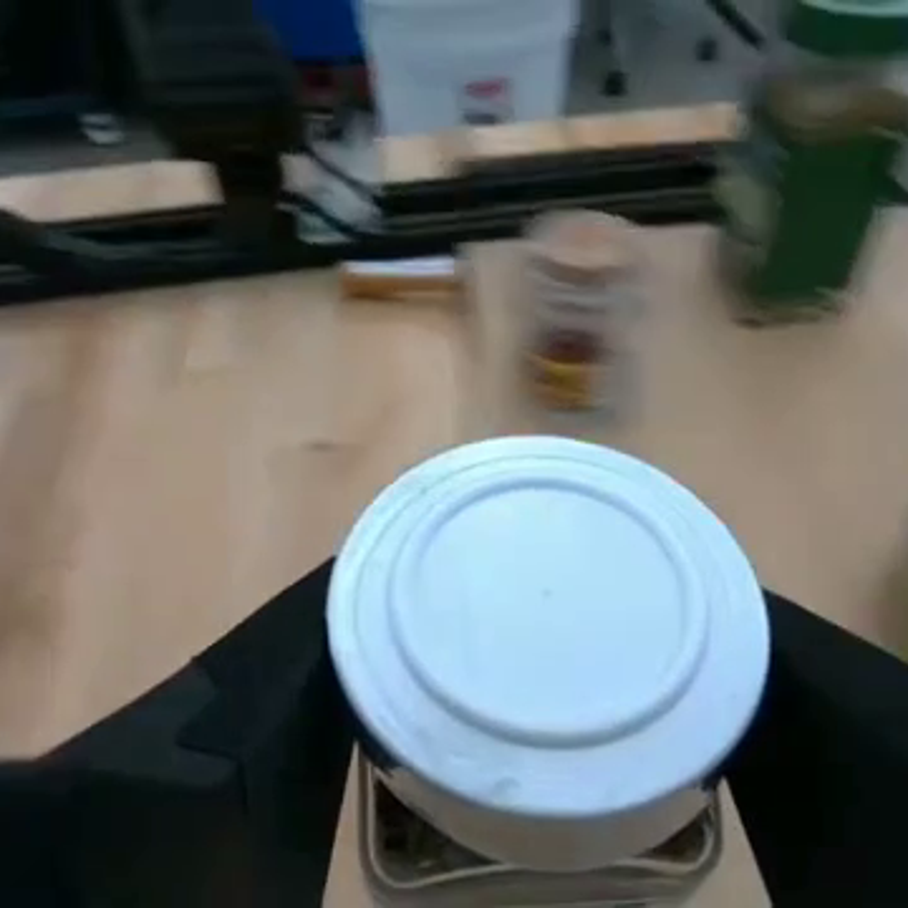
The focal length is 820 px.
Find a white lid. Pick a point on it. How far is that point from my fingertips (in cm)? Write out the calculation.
Where the fingertips would meet: at (536, 600), depth ≈ 10.9 cm
White lid: at (546, 614), depth ≈ 8.1 cm
Ahead = object depth − fingertip depth = 8.1 − 10.9 = -2.8 cm
Right of the fingertips ≈ -0.2 cm
Down from the fingertips ≈ -0.3 cm
Straight-line distance = √(ahead² + right² + down²) = √((-2.8)² + (-0.2)² + (-0.3)²) = 2.8 cm
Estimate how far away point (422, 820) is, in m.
0.088
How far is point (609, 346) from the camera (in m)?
0.247
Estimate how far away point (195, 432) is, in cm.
48.3
